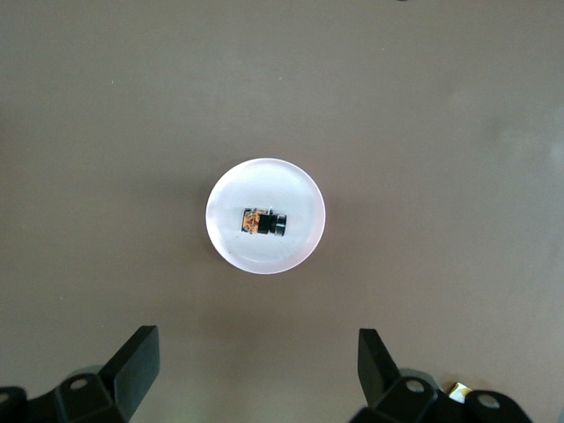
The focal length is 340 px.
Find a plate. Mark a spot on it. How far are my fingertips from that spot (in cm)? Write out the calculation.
Where the fingertips would meet: pixel (261, 337), depth ~ 16.4 cm
Plate: pixel (269, 184), depth ~ 52.7 cm
Ahead = object depth - fingertip depth = 52.7 - 16.4 = 36.3 cm
Right of the fingertips ~ -1.2 cm
Down from the fingertips ~ -10.3 cm
Straight-line distance = sqrt(ahead**2 + right**2 + down**2) = sqrt(36.3**2 + (-1.2)**2 + (-10.3)**2) = 37.8 cm
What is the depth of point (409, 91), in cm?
52.3
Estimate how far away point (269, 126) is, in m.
0.52
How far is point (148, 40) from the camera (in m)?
0.48
